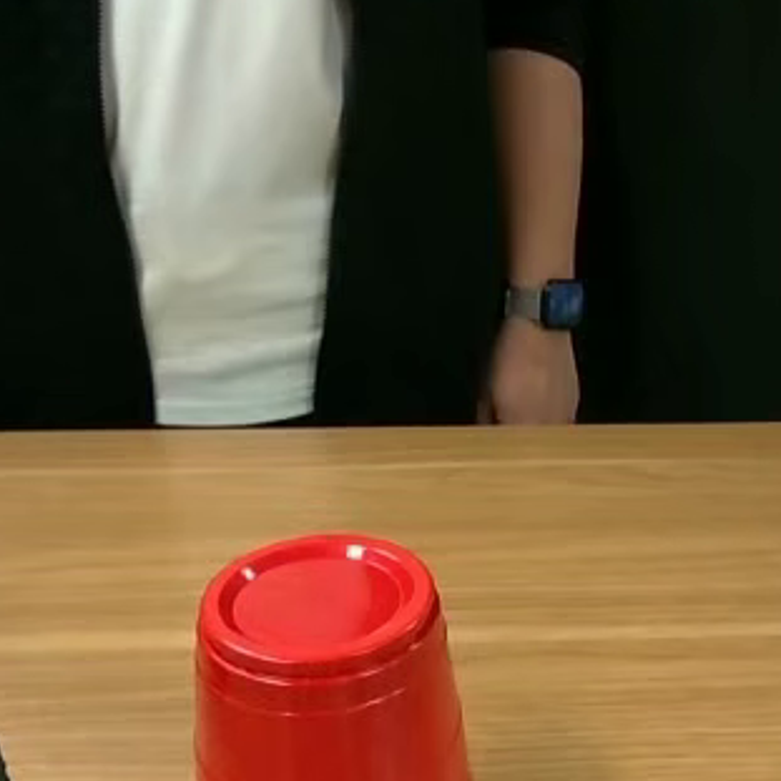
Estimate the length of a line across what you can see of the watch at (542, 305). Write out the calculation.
Physical size: about 5.5 cm
Endpoints: (506, 305), (583, 305)
Size in the image = 583 - 506 = 77 px
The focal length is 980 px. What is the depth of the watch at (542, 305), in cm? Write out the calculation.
Distance = focal length * physical size / size in the image = 980 * 5.5 / 77 = 70.0 cm
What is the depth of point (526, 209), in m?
0.686
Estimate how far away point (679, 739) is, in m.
0.370
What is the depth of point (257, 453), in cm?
61.7
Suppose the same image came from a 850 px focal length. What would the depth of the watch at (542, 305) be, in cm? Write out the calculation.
Distance = focal length * physical size / size in the image = 850 * 5.5 / 77 = 60.7 cm
